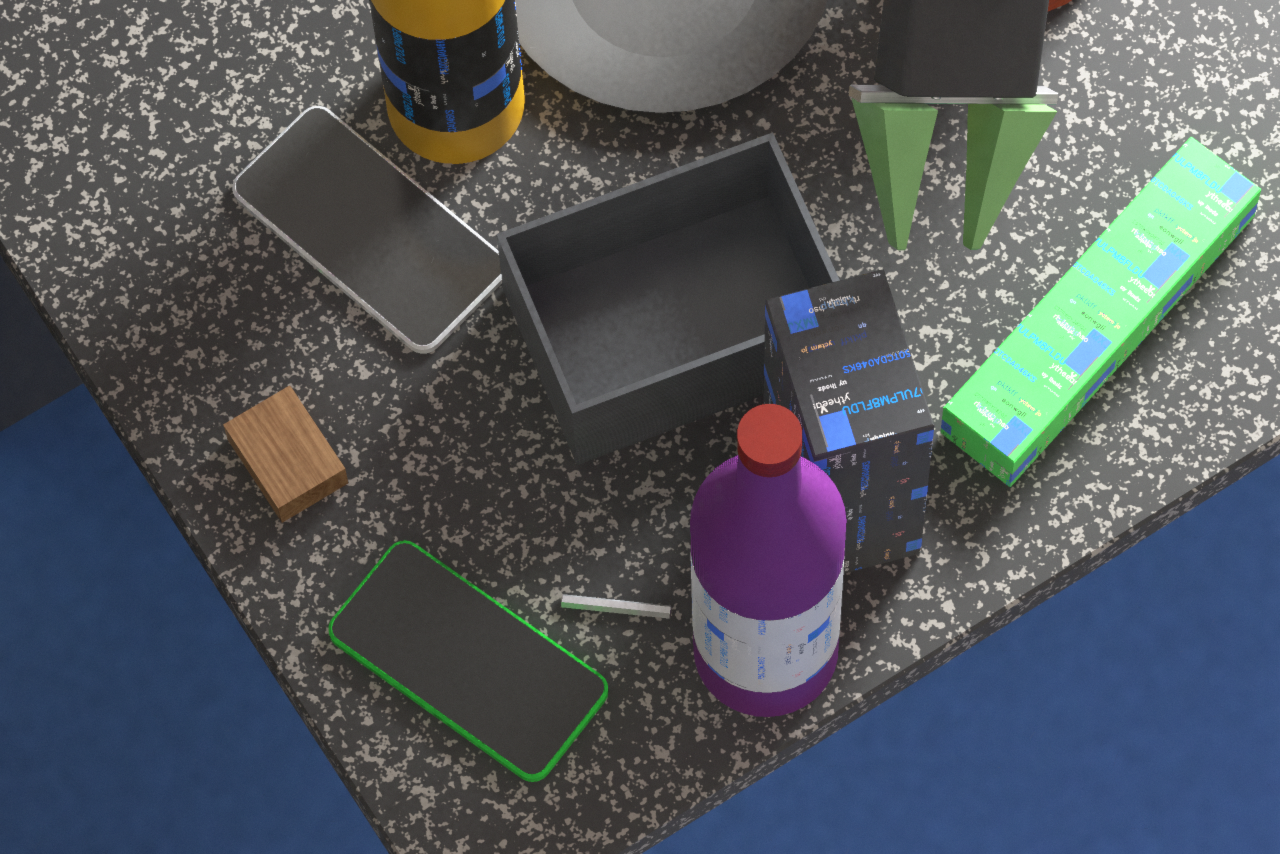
real distance the box seen at (1099, 311) to the bottle seen at (767, 571): 0.3 m
camera-to-phone seen at (468, 660) distance: 2.4 m
the box seen at (1099, 311) distance from lens: 2.4 m
the bottle seen at (767, 571) camera depth: 2.2 m
depth of the spot at (753, 502): 2.1 m
range to the spot at (485, 595): 2.4 m
the spot at (641, 308) depth from viewpoint: 2.4 m
